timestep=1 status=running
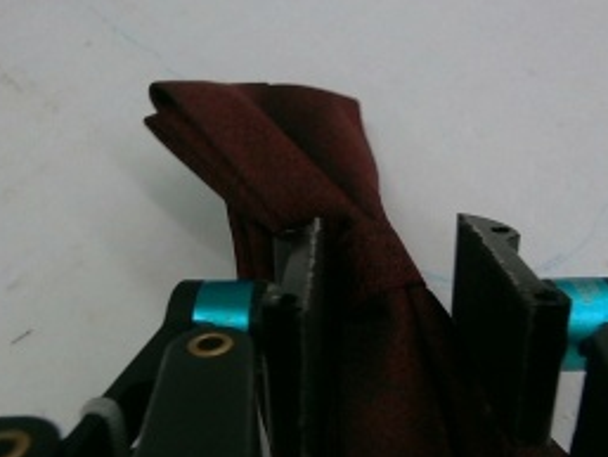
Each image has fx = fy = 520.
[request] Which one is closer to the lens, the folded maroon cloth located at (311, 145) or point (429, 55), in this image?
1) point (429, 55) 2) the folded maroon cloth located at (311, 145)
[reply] 2
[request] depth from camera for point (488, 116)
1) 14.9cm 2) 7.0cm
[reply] 1
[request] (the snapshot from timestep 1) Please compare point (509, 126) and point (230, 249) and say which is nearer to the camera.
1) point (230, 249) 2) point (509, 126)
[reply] 1
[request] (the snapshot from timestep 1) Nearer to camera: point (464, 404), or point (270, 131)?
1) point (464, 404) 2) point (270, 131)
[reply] 1
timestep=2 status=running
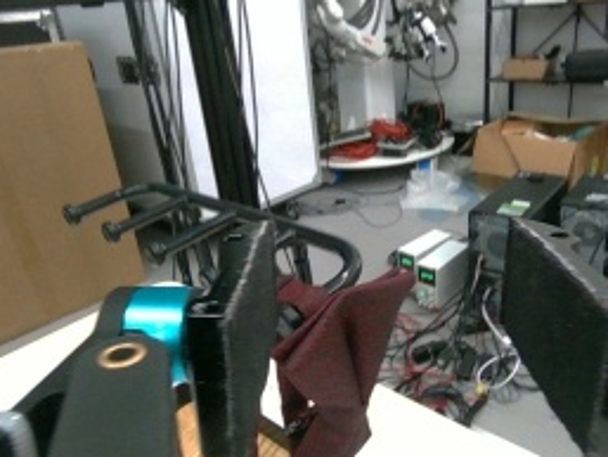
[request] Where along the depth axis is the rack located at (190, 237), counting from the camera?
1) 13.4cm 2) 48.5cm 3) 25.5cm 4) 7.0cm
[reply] 3
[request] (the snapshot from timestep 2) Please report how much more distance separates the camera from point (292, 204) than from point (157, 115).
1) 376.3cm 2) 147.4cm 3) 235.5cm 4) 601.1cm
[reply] 2
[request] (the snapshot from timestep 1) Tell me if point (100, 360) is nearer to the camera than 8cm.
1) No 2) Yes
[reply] 1
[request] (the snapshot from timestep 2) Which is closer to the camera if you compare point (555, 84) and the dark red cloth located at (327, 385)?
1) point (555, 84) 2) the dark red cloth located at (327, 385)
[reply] 2
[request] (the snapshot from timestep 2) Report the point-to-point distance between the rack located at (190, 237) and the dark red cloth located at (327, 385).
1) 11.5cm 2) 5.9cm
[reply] 1
